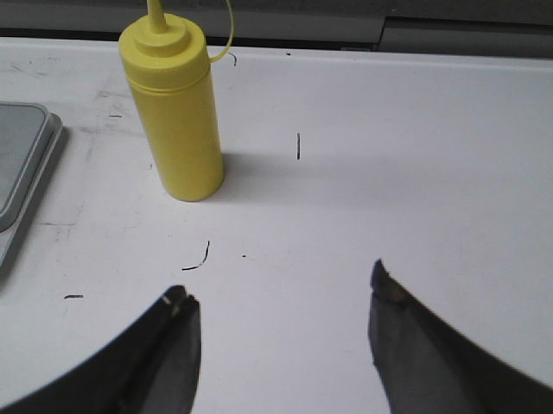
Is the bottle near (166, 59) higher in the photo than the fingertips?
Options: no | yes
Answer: yes
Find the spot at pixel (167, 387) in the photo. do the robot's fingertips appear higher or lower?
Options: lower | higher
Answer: higher
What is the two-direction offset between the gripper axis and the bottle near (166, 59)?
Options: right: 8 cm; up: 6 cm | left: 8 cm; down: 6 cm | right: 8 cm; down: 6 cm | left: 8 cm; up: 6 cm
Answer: left: 8 cm; up: 6 cm
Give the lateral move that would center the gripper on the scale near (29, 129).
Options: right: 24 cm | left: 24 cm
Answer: left: 24 cm
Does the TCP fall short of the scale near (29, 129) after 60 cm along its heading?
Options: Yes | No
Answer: No
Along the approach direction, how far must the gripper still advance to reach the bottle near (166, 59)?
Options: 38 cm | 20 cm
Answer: 20 cm
